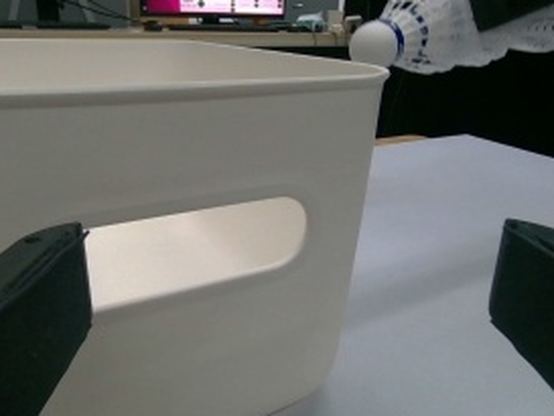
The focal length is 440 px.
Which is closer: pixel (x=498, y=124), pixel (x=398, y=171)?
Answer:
pixel (x=398, y=171)
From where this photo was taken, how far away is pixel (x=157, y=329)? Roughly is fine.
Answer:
14 cm
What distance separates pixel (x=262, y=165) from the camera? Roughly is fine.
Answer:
14 cm
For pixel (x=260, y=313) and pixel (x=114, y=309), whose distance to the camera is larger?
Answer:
pixel (x=260, y=313)
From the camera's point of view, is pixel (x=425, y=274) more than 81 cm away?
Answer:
no
